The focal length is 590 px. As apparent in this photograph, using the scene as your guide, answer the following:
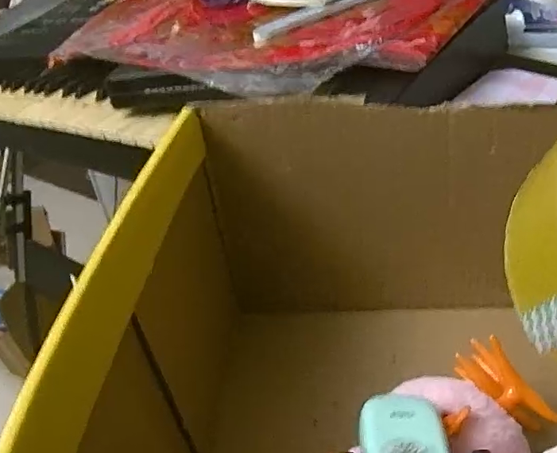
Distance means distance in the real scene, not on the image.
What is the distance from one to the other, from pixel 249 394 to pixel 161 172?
0.372 feet

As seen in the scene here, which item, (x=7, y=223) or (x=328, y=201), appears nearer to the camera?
(x=328, y=201)

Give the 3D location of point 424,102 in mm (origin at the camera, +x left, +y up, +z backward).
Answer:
(-114, 103, -464)

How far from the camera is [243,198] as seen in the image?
0.865 ft

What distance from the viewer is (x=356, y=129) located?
0.783 ft

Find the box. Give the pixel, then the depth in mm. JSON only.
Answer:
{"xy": [337, 220], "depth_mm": 263}

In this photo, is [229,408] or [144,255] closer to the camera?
[144,255]

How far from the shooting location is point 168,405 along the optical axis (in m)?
0.21

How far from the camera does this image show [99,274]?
0.532 ft

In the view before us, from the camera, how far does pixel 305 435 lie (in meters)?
0.24

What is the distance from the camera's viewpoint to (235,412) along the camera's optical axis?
0.26 metres

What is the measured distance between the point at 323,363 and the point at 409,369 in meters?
0.04

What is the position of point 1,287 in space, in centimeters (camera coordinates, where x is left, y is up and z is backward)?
(63.0, -10.9, -122.6)

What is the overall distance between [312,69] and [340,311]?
0.701 ft

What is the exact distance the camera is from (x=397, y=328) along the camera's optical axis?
28.0 centimetres

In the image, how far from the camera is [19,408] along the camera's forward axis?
12.2 cm

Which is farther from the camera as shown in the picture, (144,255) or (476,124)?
(476,124)

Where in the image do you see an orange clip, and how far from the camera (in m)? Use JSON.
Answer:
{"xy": [504, 379], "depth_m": 0.196}

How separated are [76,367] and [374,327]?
0.567ft
